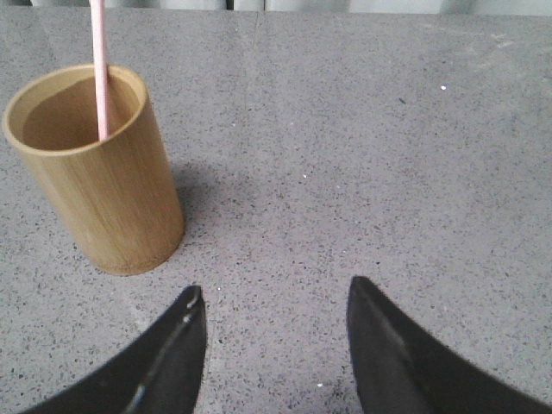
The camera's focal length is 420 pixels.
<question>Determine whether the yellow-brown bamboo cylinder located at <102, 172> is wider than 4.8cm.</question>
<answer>yes</answer>
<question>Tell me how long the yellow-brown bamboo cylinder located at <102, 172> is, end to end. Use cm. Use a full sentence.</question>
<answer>From one end to the other, the yellow-brown bamboo cylinder located at <102, 172> is roughly 14.6cm.</answer>
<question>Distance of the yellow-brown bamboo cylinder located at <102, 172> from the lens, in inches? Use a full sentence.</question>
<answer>The z-distance from the camera to the yellow-brown bamboo cylinder located at <102, 172> is 9.3in.</answer>
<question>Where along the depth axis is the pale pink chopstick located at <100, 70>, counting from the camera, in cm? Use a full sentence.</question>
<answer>Seen from the camera, the pale pink chopstick located at <100, 70> lies at a depth of 26.7cm.</answer>
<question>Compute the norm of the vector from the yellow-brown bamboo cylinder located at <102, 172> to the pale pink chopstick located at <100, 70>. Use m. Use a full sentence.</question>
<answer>Going straight from the yellow-brown bamboo cylinder located at <102, 172> to the pale pink chopstick located at <100, 70> covers 0.073m.</answer>
